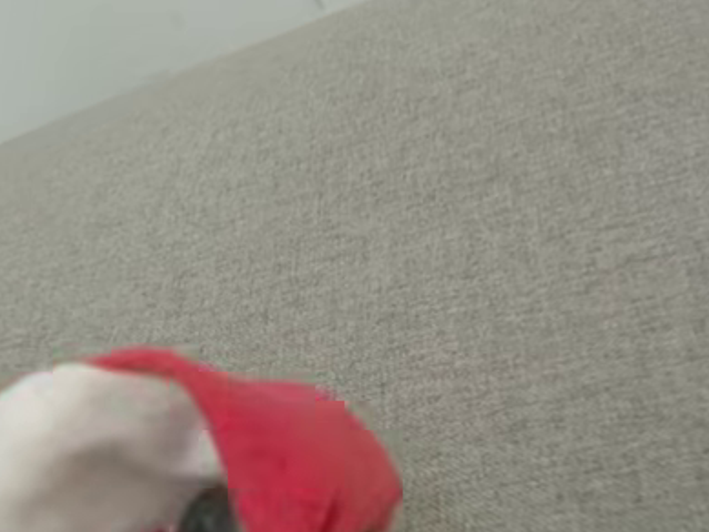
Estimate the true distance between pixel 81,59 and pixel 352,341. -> 50.4 centimetres
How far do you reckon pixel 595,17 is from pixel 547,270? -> 10.2 centimetres
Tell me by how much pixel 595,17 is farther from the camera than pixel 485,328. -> 8.0 centimetres
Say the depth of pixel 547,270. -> 17.6 centimetres
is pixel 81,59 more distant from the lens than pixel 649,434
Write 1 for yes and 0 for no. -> 1
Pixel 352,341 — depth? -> 18.0 centimetres
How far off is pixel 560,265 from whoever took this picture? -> 17.6 centimetres
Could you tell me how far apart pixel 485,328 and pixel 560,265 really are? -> 2.0 centimetres
